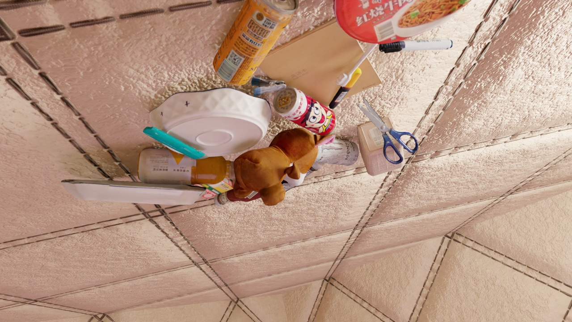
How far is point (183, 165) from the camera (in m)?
0.764
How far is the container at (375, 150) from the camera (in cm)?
92.2
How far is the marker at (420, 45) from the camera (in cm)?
66.7
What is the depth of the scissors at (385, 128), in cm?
82.8
